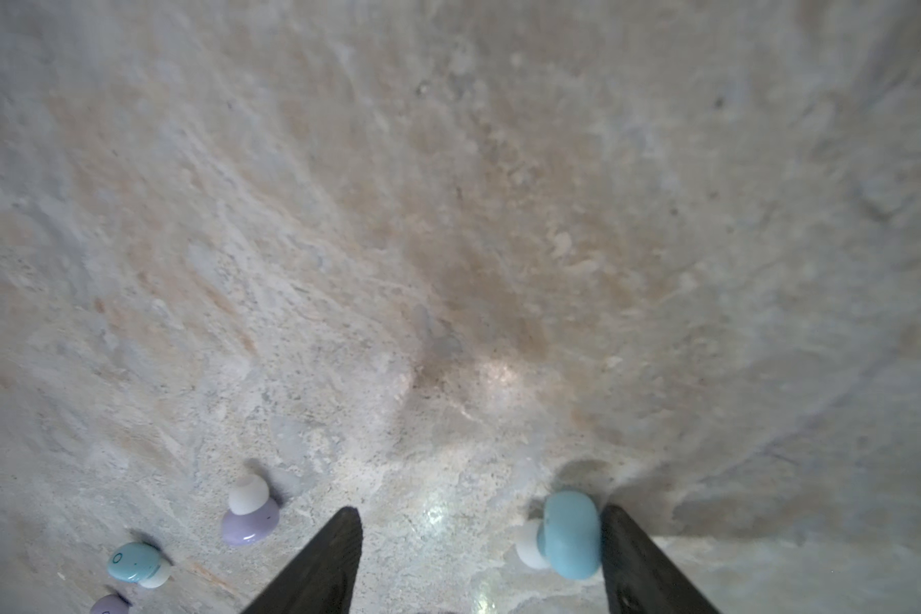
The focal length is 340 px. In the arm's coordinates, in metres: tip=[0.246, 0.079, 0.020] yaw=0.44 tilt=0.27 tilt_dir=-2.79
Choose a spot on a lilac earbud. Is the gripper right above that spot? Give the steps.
Lilac earbud: at (250, 519)
Where the gripper would land: (478, 496)
Gap right in the image ≈ -0.079 m
Gap up in the image ≈ -0.022 m
Image right, in the arm's axes = (cos(yaw), sin(yaw)) = (cos(0.44), sin(0.44)) = (0.905, 0.426)
Image up, in the arm's axes = (-sin(yaw), cos(yaw)) = (-0.426, 0.905)
Move = gap right · image right + gap up · image up = -0.079 · (0.905, 0.426) + (-0.022) · (-0.426, 0.905) = (-0.062, -0.054) m
New position = tip + move = (0.246, 0.079) + (-0.062, -0.054) = (0.184, 0.025) m
Length of the move = √((-0.062)² + (-0.054)²) = 0.082 m
Lined up (within 0.02 m)? 0.082 ≥ 0.02, so no
